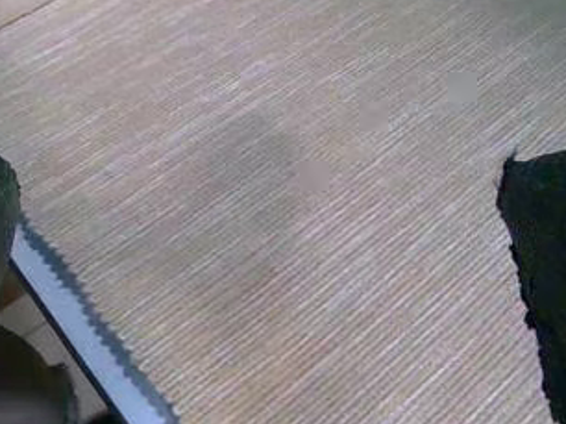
Is the gap between the camera and the surface at (502, 74) smaller than 10 centimeters? (Y/N)
Answer: N.
Is the gap between the camera and the surface at (91, 50) smaller than 13 centimeters? (Y/N)
Answer: N.
Is the gap between the camera and the surface at (209, 308) smaller than 30 centimeters? (Y/N)
Answer: Y.
Is the gap between the camera and the surface at (61, 184) smaller than 10 centimeters? (Y/N)
Answer: N.
